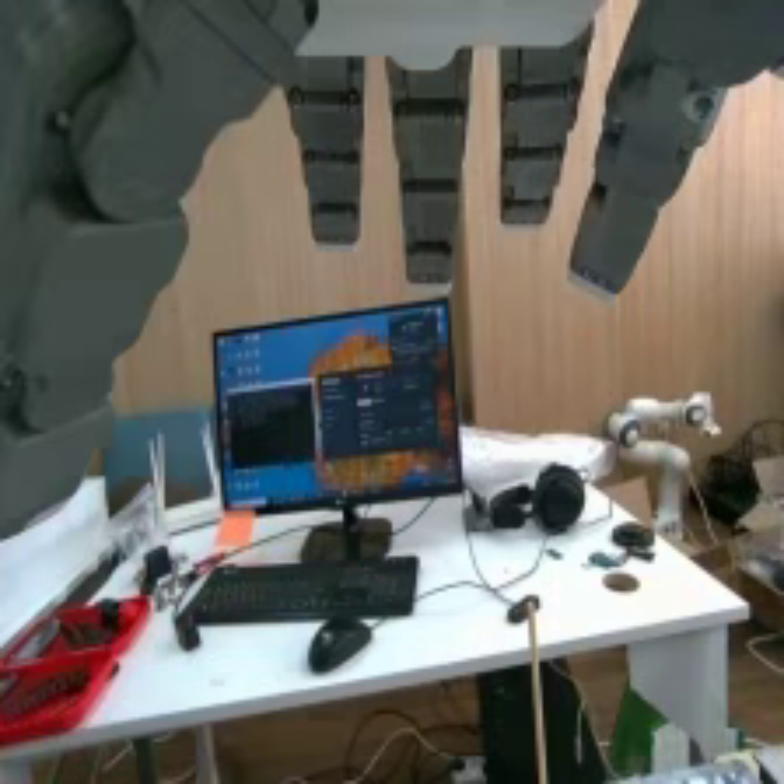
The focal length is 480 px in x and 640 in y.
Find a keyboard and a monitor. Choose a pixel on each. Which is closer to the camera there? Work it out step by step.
Keyboard: at (348, 589), depth ≈ 90.0 cm
Monitor: at (348, 411), depth ≈ 106.7 cm
Depths: 90.0 < 106.7
Closer to the camera: keyboard
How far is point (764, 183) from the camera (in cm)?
266.0
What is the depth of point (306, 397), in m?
1.075
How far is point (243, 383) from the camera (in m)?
1.088
